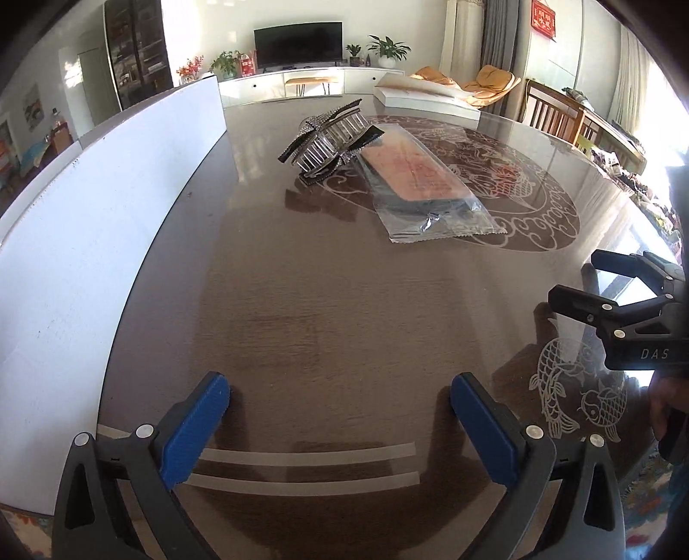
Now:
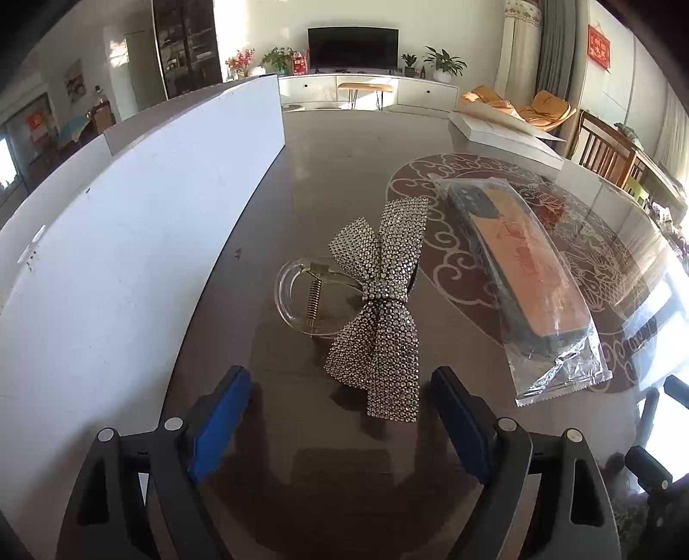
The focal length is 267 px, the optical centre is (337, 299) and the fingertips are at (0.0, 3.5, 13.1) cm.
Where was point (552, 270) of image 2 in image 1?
[428, 168]
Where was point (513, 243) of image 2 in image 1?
[391, 157]
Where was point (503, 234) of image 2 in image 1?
[383, 153]
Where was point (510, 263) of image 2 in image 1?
[385, 167]
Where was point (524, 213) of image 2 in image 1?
[410, 141]
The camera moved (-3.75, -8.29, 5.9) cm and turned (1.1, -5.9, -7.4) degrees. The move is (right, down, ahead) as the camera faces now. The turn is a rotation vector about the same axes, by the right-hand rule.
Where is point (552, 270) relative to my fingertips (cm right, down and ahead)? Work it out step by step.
In image 1: (428, 168)
Lens distortion: too large to triangulate
Depth by eye ≈ 14.9 cm
Right of the camera ≈ 15.9 cm
Down from the camera ≈ -2.1 cm
From the fingertips = (right, down, depth) - fingertips = (15.9, -2.1, 14.9) - (0.0, 3.5, 13.1) = (15.9, -5.6, 1.8) cm
If I closed now, would that point be between the fingertips? no
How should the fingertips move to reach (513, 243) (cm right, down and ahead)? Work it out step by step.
In image 1: (391, 157)
Lens distortion: too large to triangulate
Depth by eye ≈ 16.5 cm
Right of the camera ≈ 13.2 cm
Down from the camera ≈ -4.2 cm
From the fingertips = (right, down, depth) - fingertips = (13.2, -4.2, 16.5) - (0.0, 3.5, 13.1) = (13.2, -7.7, 3.4) cm
If I closed now, would that point be between the fingertips? no
